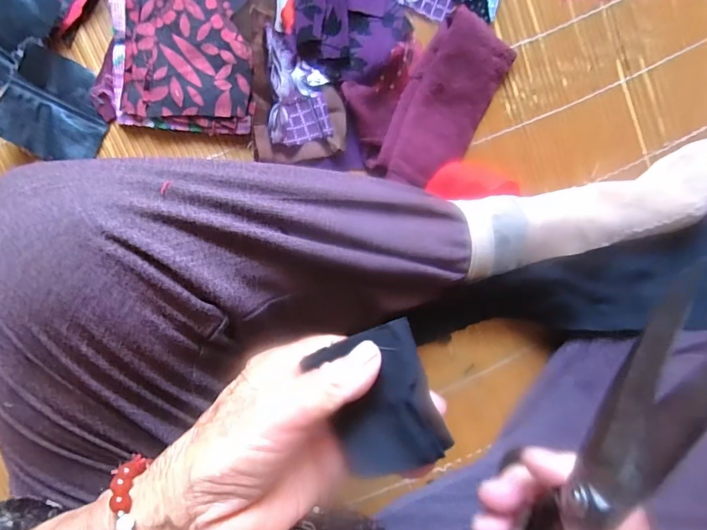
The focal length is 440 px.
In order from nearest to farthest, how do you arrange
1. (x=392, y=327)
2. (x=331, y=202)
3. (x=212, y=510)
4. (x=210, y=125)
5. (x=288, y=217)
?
(x=212, y=510) → (x=392, y=327) → (x=288, y=217) → (x=331, y=202) → (x=210, y=125)

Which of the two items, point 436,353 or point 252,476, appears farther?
point 436,353

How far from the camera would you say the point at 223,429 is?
17.4cm

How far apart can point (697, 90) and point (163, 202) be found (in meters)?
0.482

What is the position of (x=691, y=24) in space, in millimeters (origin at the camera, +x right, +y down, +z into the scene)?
(302, -216, 419)

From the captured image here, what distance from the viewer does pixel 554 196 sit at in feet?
1.187

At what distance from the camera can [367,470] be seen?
0.688 feet

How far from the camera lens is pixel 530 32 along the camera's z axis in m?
0.394

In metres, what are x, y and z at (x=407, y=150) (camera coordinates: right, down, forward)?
(0.043, -0.093, 0.366)

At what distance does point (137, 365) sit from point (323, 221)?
131mm

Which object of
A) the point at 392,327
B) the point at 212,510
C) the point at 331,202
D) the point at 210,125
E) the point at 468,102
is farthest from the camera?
the point at 468,102

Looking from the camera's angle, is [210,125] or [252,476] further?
[210,125]

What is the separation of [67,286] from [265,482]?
0.122 meters

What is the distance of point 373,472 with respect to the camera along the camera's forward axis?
20.9 cm

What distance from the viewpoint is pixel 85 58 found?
1.065ft

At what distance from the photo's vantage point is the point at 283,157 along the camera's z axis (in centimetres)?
34.9

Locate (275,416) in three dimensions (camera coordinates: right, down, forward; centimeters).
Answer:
(-3.3, 6.3, 17.7)

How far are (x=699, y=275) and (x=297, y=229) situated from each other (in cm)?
32.1

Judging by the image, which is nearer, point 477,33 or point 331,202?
point 331,202

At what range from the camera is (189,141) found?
344 millimetres

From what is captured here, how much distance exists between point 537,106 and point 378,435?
33.0 centimetres

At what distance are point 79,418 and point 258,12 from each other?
28.2 centimetres

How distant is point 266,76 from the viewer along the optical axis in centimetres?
32.2
